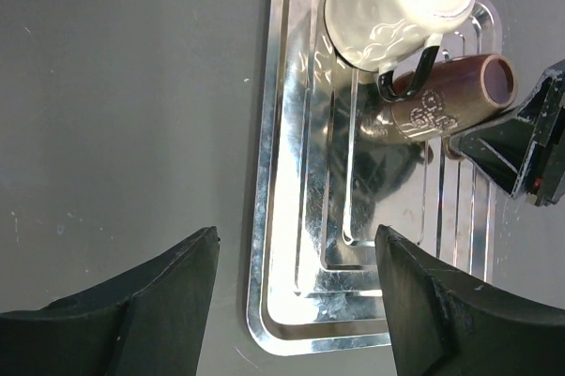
If the gripper moved sideways into the mug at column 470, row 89, which side of the gripper, right or left, would lead into the contact, as the camera sees it? right
Suppose the robot wants the mug to leave its view as fast as possible. Should it rotate the camera left or right? left
